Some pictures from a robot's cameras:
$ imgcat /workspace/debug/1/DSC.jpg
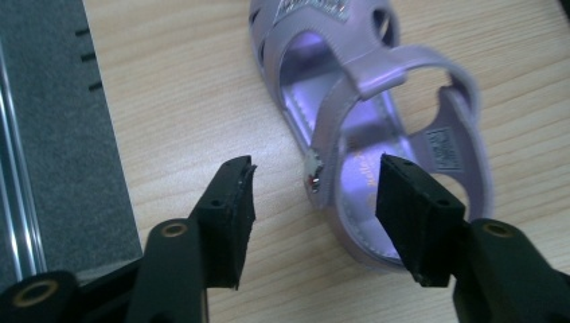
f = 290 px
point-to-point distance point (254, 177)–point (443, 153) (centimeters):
9.7
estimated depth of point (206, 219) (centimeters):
7.1
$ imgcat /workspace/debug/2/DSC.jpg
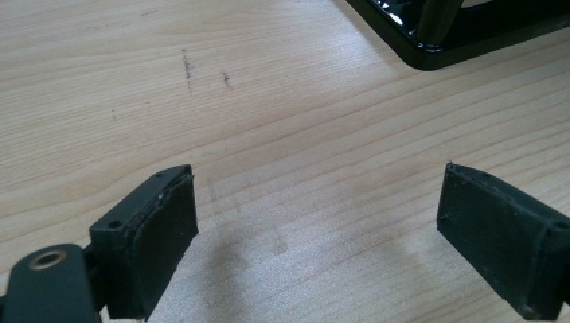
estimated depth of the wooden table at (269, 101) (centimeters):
15.8
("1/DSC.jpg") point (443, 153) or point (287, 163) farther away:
point (287, 163)
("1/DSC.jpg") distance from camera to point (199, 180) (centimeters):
17.0
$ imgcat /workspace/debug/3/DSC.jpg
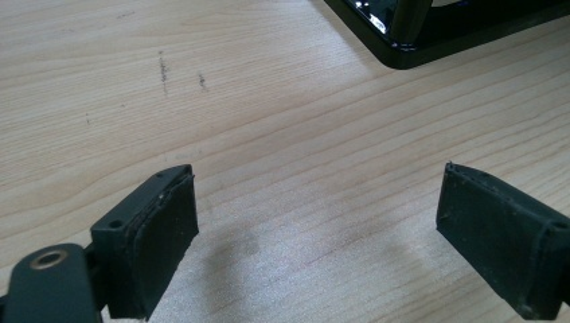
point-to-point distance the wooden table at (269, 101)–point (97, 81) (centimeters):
10.7
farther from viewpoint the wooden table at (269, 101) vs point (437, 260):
wooden table at (269, 101)
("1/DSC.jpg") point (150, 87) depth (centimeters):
17.9
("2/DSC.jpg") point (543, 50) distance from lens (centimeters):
16.8
